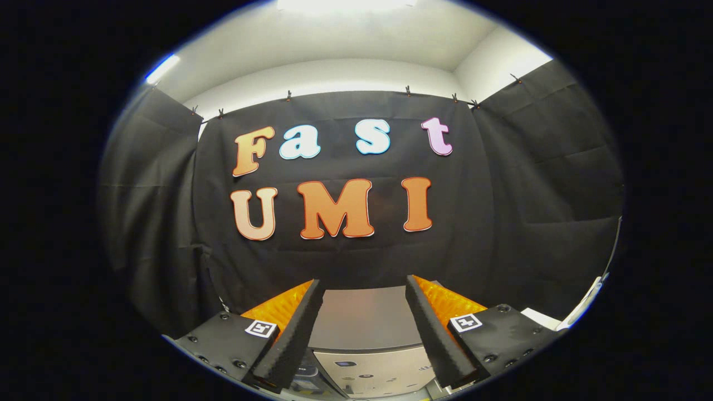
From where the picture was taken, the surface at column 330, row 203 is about 84 cm away.
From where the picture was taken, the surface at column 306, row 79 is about 89 cm away.
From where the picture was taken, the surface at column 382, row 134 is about 87 cm away.
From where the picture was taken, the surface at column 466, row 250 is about 88 cm away.
